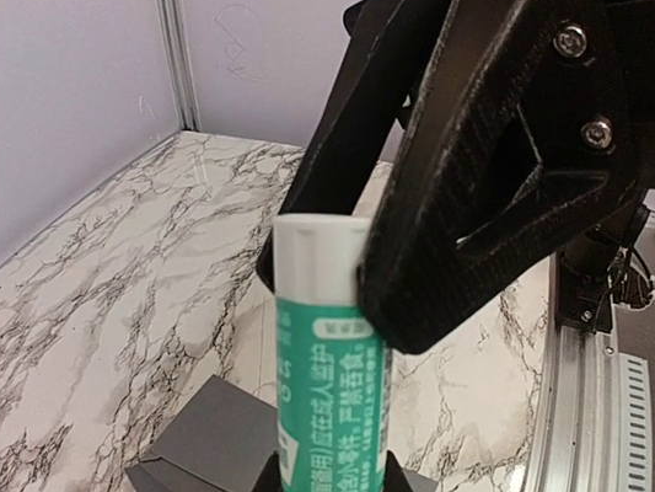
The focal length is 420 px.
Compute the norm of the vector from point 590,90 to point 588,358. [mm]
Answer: 389 mm
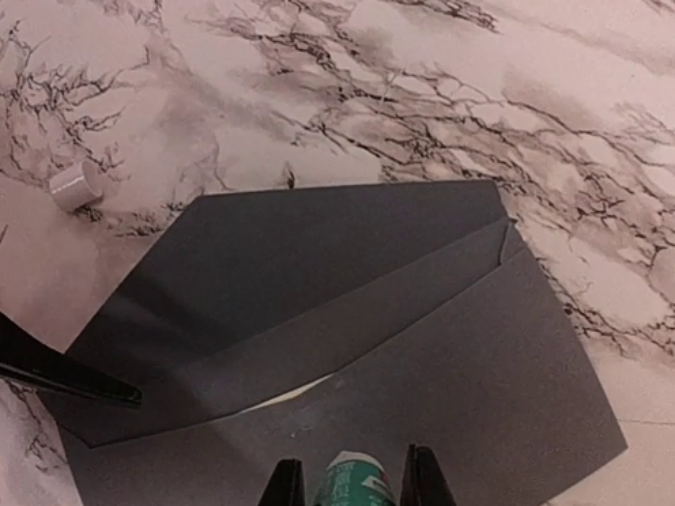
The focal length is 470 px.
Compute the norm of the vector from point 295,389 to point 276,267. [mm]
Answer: 50 mm
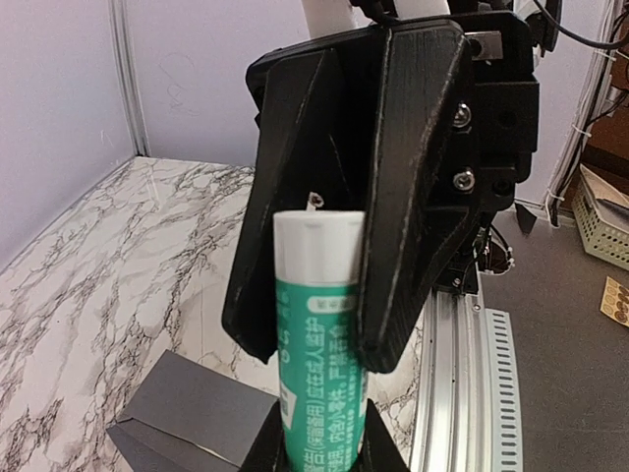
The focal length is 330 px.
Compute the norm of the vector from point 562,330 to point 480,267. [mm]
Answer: 164 mm
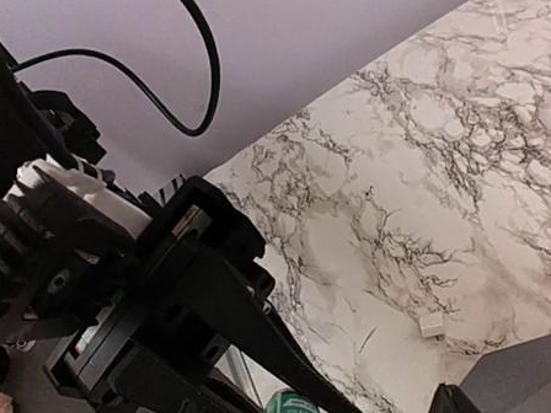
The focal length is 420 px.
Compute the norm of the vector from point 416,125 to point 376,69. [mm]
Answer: 179 mm
